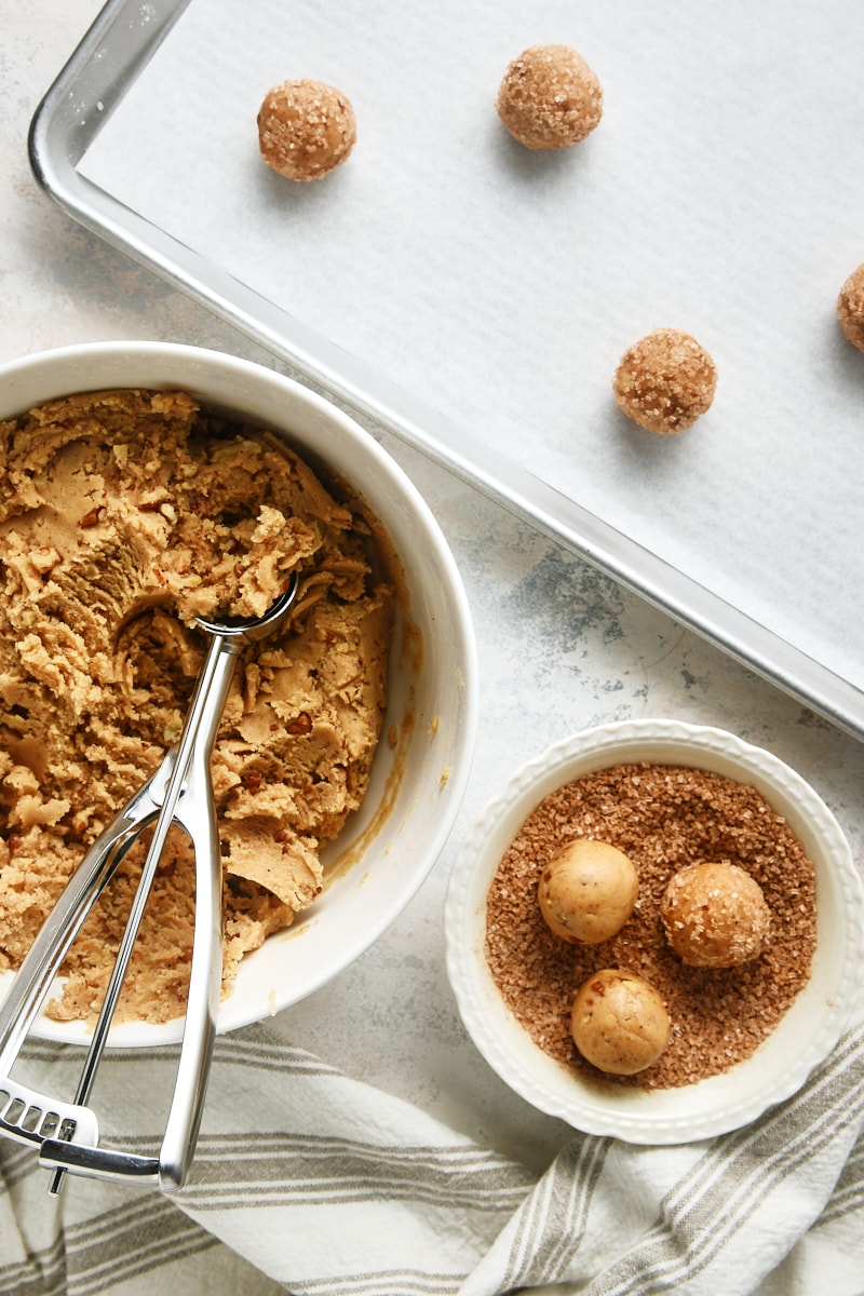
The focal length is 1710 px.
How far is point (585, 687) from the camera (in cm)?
52.6
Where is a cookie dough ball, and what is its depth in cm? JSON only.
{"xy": [715, 915], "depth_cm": 49.8}
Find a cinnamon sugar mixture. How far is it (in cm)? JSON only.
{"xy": [642, 946], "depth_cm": 51.9}
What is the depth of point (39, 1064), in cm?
52.1
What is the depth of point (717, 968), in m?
0.52
